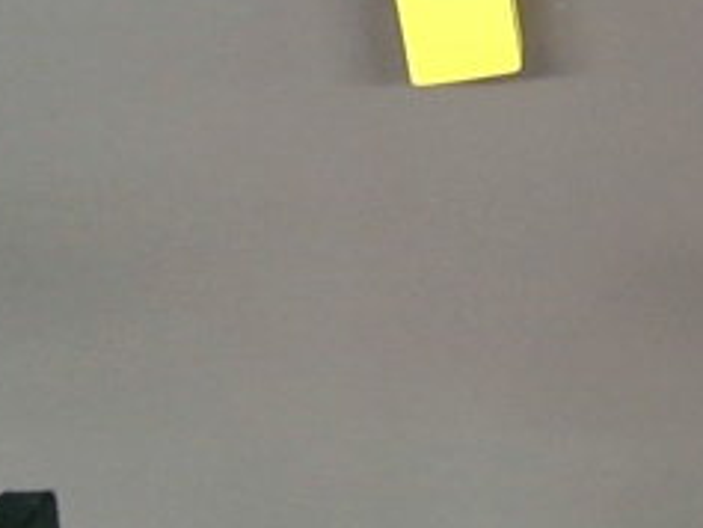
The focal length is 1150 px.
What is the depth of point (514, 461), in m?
0.614
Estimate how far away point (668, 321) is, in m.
0.590
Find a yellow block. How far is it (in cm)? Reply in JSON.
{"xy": [461, 31], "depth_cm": 50.7}
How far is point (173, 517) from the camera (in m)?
0.634
